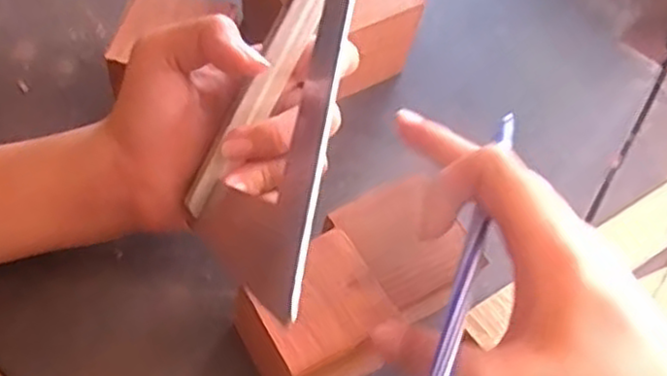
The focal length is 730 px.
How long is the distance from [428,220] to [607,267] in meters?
0.06

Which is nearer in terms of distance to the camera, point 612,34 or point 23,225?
point 23,225

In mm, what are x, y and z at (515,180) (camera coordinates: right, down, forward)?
(64, -2, 271)

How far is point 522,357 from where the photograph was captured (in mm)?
247

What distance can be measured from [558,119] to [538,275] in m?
0.21

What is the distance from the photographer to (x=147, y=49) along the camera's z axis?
0.32 meters

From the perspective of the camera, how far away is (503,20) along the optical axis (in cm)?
49.4

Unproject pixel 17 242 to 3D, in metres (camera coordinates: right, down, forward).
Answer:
(-0.150, 0.025, 0.327)

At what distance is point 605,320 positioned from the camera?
25.2 centimetres

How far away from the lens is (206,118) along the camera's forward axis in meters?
0.33

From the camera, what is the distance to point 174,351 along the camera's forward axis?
0.34m

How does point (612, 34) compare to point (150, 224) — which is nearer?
point (150, 224)

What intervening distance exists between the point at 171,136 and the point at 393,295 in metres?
0.12

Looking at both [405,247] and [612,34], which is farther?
[612,34]

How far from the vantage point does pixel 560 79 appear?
47.2 cm

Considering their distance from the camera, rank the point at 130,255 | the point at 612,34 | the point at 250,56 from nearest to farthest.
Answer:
1. the point at 250,56
2. the point at 130,255
3. the point at 612,34

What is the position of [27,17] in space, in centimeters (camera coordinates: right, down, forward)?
(-19.3, -10.8, 44.6)

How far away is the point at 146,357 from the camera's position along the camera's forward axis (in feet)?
1.10

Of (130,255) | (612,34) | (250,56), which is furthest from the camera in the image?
(612,34)

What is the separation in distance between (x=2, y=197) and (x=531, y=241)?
8.85 inches

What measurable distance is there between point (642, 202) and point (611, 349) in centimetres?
19.9

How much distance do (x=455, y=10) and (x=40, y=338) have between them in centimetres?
32.6

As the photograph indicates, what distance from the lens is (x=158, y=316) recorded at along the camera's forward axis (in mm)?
348
